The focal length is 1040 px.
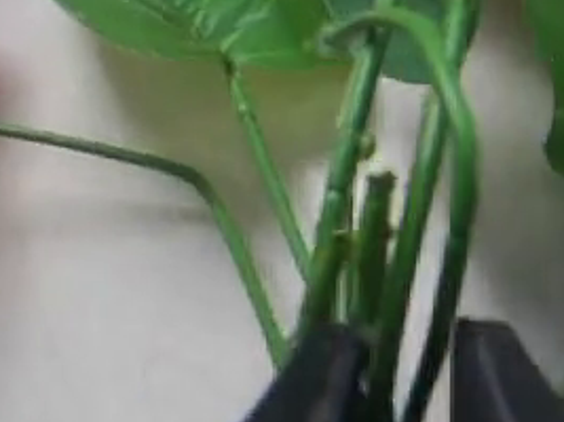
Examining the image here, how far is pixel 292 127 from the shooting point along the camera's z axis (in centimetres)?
25.6

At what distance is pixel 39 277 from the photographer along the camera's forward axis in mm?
264

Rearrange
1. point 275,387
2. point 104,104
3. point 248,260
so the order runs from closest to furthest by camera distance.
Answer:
point 275,387, point 248,260, point 104,104

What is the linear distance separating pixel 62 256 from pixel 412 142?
9.0 cm

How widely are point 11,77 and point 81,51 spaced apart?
21 mm

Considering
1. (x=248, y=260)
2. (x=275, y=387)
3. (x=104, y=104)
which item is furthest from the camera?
(x=104, y=104)

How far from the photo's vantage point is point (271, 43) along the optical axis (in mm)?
247

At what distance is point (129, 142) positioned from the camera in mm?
273

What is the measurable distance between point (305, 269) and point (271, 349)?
0.062ft

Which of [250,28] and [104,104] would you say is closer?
[250,28]

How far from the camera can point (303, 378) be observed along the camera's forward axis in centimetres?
10.2

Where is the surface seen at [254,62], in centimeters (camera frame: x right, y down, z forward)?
(-0.7, -3.5, 24.9)

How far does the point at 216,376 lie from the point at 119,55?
0.098 meters

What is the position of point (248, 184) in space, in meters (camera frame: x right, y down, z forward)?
(-0.008, -0.006, 0.255)

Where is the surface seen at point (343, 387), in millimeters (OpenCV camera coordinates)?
(6, 17, 100)

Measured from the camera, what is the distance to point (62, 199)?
0.892 ft

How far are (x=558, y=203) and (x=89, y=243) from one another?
11.4 cm

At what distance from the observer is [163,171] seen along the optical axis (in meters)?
0.265

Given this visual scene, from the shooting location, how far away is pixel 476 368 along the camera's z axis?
4.06 inches

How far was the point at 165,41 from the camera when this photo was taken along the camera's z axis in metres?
0.254

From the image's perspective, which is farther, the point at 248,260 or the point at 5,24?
the point at 5,24

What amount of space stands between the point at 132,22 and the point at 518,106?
0.095 metres

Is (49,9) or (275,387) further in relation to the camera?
(49,9)
